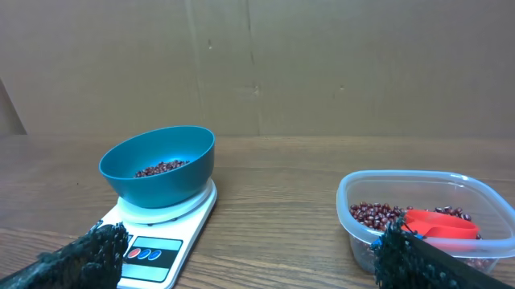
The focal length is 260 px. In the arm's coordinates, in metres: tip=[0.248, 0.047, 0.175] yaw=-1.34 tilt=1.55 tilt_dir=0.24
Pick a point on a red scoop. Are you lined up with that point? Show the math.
Red scoop: pixel (433, 224)
Spot straight below the gripper: below the picture
Offset right in the picture ≈ 0.159 m
Offset up in the picture ≈ 0.123 m
Picture right, in the arm's axes = (cos(yaw), sin(yaw)) = (cos(-1.34), sin(-1.34)) = (0.229, -0.973)
Picture up, in the arm's axes = (-sin(yaw), cos(yaw)) = (0.973, 0.229)
Move = offset right × picture right + offset up × picture up = 0.159 × (0.229, -0.973) + 0.123 × (0.973, 0.229) = (0.156, -0.127) m
Goal = tip + move = (0.248, 0.047) + (0.156, -0.127) = (0.404, -0.080) m
Length of the move = √(0.156² + (-0.127)²) = 0.201 m
Lined up (within 0.02 m)? 0.201 ≥ 0.02, so no
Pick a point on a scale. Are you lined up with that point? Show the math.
Scale: pixel (163, 229)
Spot straight below the gripper: below the picture
Offset right in the picture ≈ -0.139 m
Offset up in the picture ≈ 0.189 m
Picture right, in the arm's axes = (cos(yaw), sin(yaw)) = (cos(-1.34), sin(-1.34)) = (0.229, -0.973)
Picture up, in the arm's axes = (-sin(yaw), cos(yaw)) = (0.973, 0.229)
Move = offset right × picture right + offset up × picture up = -0.139 × (0.229, -0.973) + 0.189 × (0.973, 0.229) = (0.152, 0.179) m
Goal = tip + move = (0.248, 0.047) + (0.152, 0.179) = (0.400, 0.226) m
Length of the move = √(0.152² + 0.179²) = 0.235 m
Lined up (within 0.02 m)? 0.235 ≥ 0.02, so no
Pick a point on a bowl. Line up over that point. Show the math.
Bowl: pixel (183, 143)
Spot straight below the gripper: below the picture
Offset right in the picture ≈ -0.144 m
Offset up in the picture ≈ 0.346 m
Picture right, in the arm's axes = (cos(yaw), sin(yaw)) = (cos(-1.34), sin(-1.34)) = (0.229, -0.973)
Picture up, in the arm's axes = (-sin(yaw), cos(yaw)) = (0.973, 0.229)
Move = offset right × picture right + offset up × picture up = -0.144 × (0.229, -0.973) + 0.346 × (0.973, 0.229) = (0.304, 0.219) m
Goal = tip + move = (0.248, 0.047) + (0.304, 0.219) = (0.552, 0.266) m
Length of the move = √(0.304² + 0.219²) = 0.375 m
Already lined up (within 0.02 m)? 0.375 ≥ 0.02, so no
